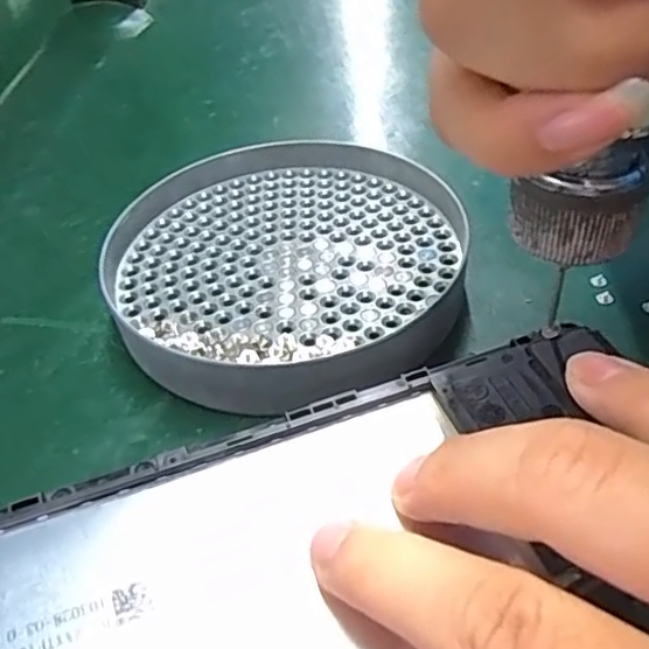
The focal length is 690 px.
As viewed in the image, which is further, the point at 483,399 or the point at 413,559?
the point at 483,399

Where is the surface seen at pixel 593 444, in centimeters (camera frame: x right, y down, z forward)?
(3.9, 1.7, 10.0)

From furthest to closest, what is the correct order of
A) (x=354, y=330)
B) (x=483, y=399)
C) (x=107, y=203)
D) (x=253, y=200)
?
(x=107, y=203), (x=253, y=200), (x=354, y=330), (x=483, y=399)

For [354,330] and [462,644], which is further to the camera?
[354,330]

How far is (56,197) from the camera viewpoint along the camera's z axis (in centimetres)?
28.3

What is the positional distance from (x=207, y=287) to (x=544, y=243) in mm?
113

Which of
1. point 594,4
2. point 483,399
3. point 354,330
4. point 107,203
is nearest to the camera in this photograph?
point 594,4

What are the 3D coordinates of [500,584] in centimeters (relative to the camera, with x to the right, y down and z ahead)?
(2.6, 3.8, 10.2)

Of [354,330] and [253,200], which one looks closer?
[354,330]

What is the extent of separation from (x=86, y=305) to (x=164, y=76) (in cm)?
17.7

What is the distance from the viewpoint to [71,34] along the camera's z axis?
0.413 metres

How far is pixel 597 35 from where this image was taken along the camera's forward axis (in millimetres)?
100

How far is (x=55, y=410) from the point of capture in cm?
20.1

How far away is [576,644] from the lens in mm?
91

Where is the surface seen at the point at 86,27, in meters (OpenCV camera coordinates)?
(-0.142, -0.178, 0.416)

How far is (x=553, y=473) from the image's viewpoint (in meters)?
0.099

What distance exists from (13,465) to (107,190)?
137mm

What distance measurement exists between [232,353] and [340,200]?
0.268 ft

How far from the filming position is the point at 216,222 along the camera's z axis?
244 millimetres

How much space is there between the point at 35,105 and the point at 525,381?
0.288 meters

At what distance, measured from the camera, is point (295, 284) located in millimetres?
216

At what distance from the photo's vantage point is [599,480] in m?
0.096
